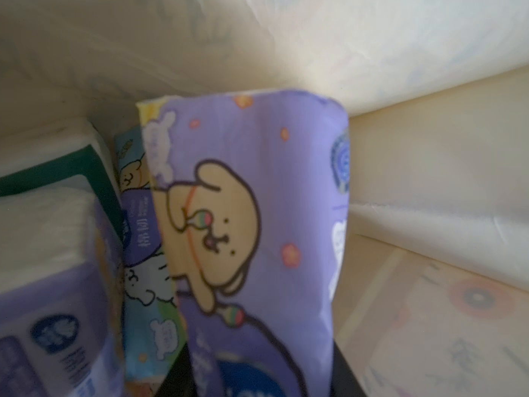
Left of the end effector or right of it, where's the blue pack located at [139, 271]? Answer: left
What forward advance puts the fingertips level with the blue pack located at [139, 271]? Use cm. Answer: 3.1 centimetres
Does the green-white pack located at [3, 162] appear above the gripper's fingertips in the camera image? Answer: yes
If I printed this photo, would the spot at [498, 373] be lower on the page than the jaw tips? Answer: yes
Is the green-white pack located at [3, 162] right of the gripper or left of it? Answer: left
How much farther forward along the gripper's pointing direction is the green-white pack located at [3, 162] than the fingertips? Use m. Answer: 0.034 metres
